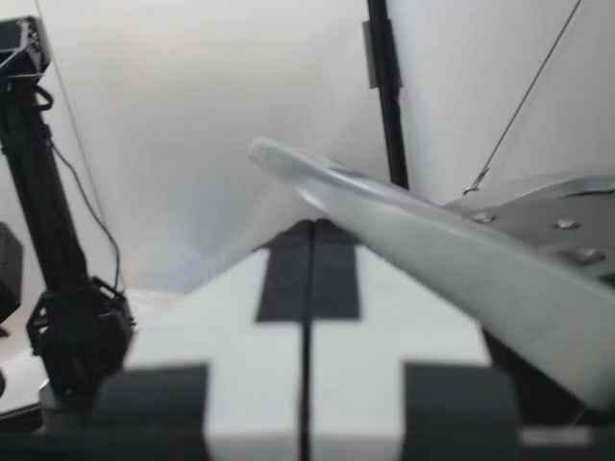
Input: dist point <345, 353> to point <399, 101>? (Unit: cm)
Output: 70.0 cm
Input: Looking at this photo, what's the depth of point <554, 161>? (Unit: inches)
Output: 22.2 in
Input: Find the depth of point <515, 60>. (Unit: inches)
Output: 22.2 in
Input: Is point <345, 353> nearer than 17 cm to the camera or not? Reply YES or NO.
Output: YES
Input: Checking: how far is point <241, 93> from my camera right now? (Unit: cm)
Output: 80.5 cm
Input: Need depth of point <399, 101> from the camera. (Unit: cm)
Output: 73.9 cm
